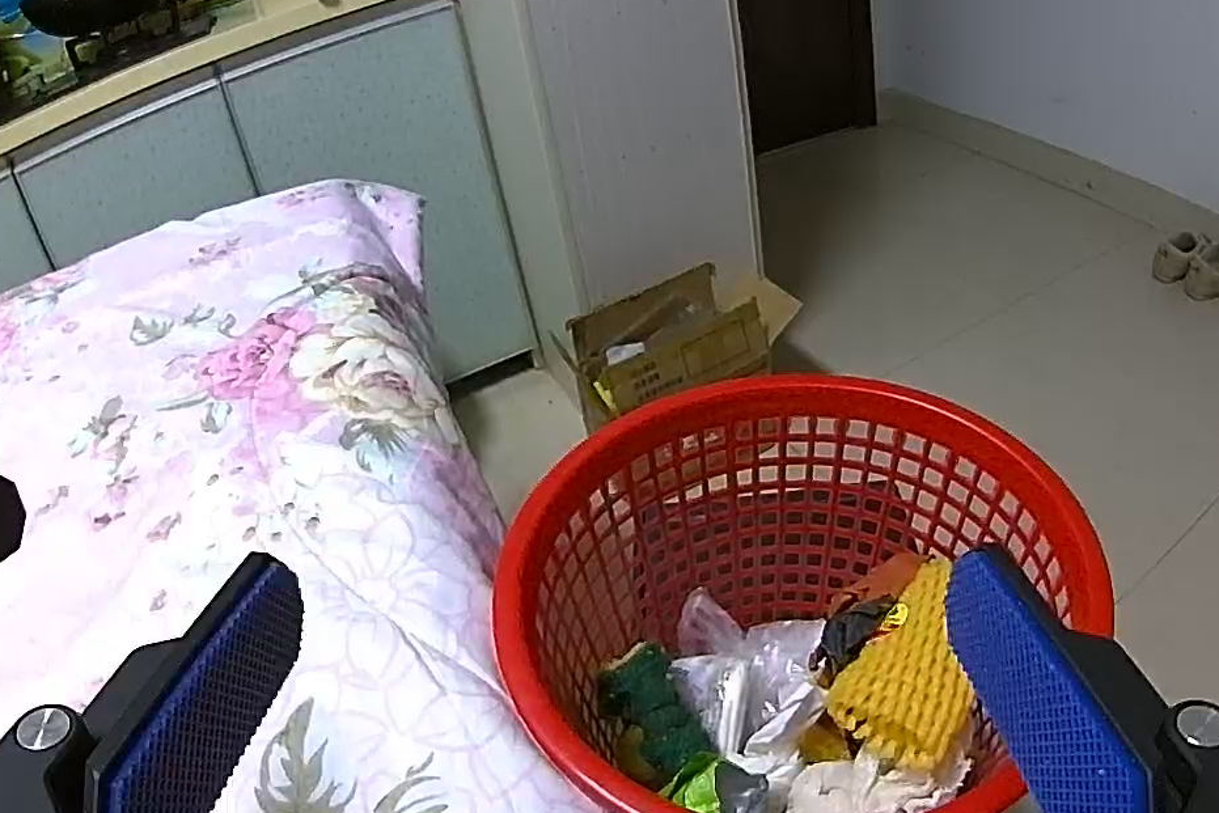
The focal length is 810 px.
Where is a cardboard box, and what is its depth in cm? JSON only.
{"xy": [693, 331], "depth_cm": 112.3}
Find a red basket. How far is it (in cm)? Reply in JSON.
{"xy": [765, 491], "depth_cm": 35.3}
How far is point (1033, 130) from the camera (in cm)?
193.3
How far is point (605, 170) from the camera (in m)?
1.112
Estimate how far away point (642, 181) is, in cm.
114.5
